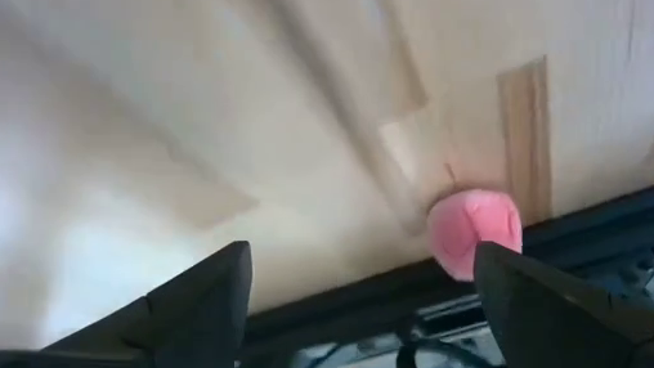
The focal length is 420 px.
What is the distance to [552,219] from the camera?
0.170 m

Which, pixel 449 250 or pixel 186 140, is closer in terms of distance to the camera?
pixel 186 140

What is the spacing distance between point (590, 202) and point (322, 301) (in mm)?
123

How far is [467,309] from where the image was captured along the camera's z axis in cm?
18.0

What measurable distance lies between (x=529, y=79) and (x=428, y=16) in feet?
0.118

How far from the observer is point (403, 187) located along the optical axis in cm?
13.6

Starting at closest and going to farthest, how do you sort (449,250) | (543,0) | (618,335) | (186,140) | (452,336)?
(618,335)
(543,0)
(186,140)
(449,250)
(452,336)

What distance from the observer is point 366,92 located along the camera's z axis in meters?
0.099

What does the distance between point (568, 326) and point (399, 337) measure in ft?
0.389

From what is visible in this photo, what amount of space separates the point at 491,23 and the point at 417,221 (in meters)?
0.084

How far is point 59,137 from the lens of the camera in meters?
0.099

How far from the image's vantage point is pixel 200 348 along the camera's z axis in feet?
0.237

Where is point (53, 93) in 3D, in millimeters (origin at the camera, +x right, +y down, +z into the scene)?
(-58, -19, 89)

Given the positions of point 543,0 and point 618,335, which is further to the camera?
point 543,0

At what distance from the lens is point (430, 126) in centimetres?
11.3

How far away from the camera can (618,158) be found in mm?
140

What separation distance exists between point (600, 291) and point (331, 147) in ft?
0.228

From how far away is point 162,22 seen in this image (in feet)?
0.259

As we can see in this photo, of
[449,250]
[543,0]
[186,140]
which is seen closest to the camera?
[543,0]

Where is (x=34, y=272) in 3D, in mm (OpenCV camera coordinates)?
(-105, 32, 151)

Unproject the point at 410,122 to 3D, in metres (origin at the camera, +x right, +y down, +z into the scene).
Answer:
(0.022, -0.016, 0.110)

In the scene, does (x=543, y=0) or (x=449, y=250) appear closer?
(x=543, y=0)

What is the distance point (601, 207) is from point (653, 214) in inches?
0.67
